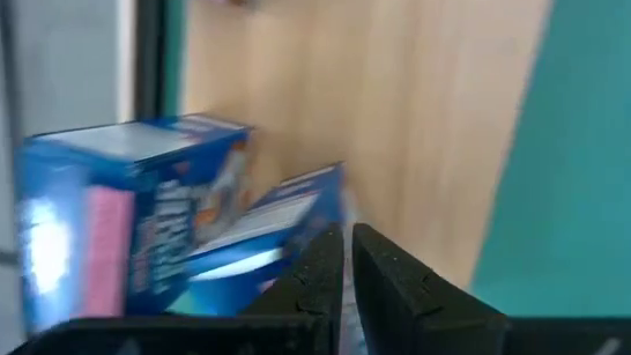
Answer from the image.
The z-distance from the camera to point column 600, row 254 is 24.7 cm.
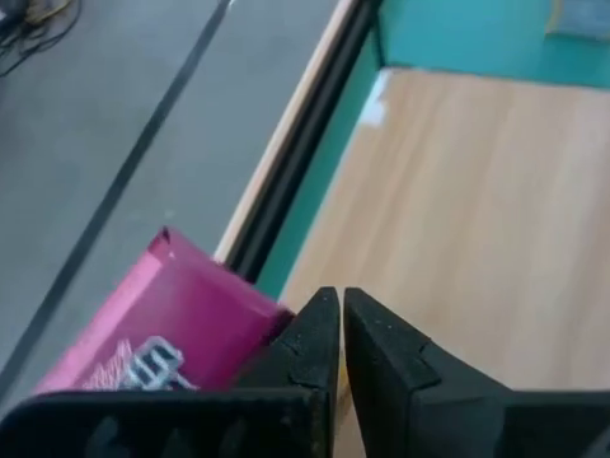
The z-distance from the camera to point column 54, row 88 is 192.4 cm.
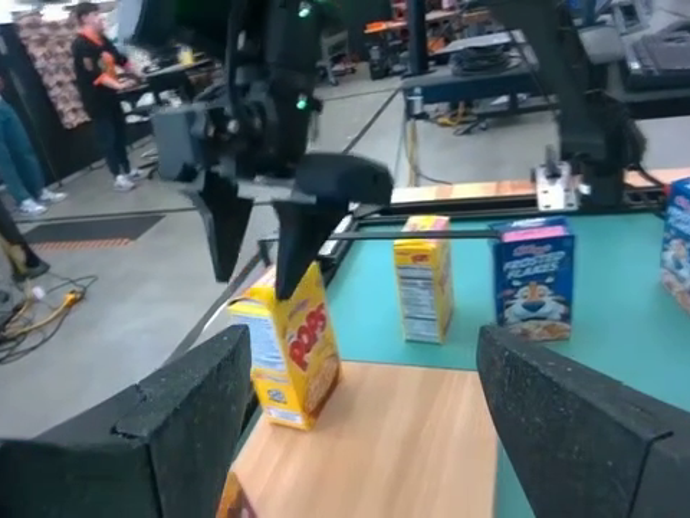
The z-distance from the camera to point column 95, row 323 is 240.9 cm.
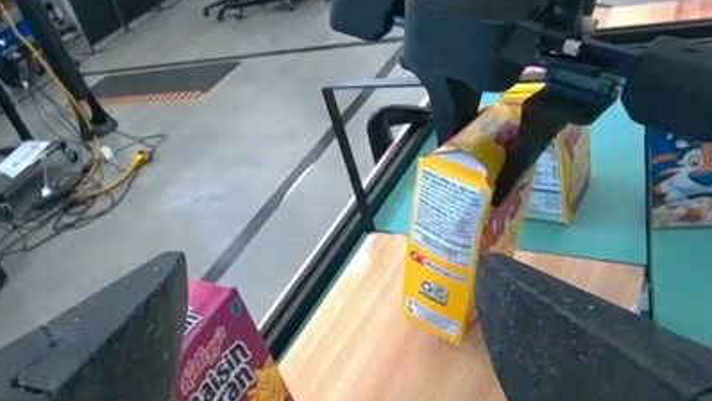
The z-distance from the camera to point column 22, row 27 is 312.6 cm.
